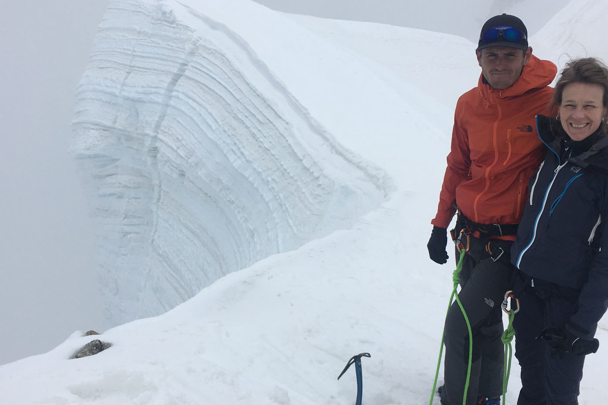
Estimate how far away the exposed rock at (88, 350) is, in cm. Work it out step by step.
Edge pixels: (70, 358), (106, 342)
Actual span ≈ 26.4 cm
Apparent span = sqrt((106 - 70)^2 + (358 - 342)^2) = 39 px
Focal length ≈ 480 px
Distance from the camera = focal length * actual span / apparent span = 480 * 26.4 / 39 = 324.9 cm
